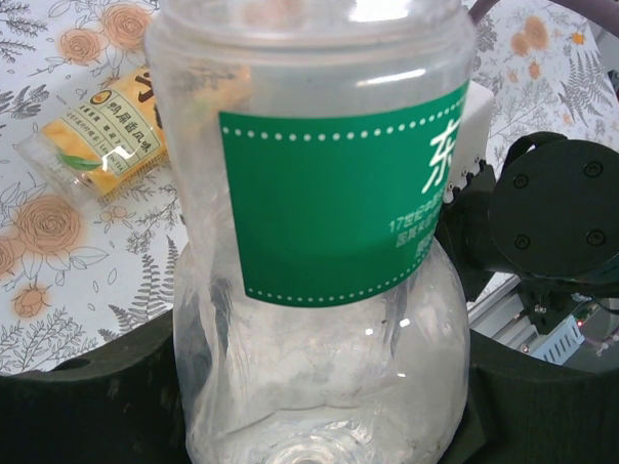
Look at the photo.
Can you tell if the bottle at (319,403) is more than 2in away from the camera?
yes
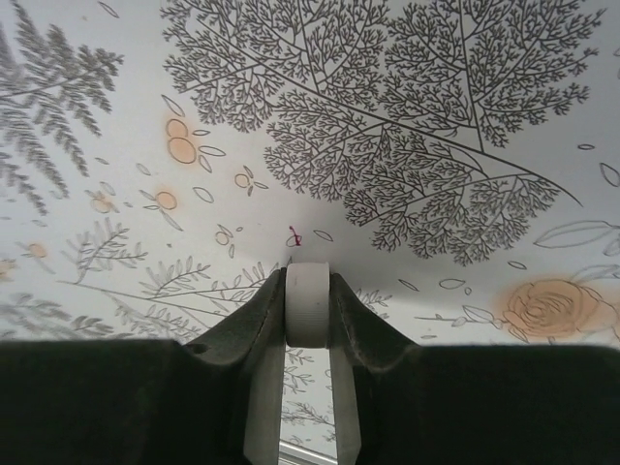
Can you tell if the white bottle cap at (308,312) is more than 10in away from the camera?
no
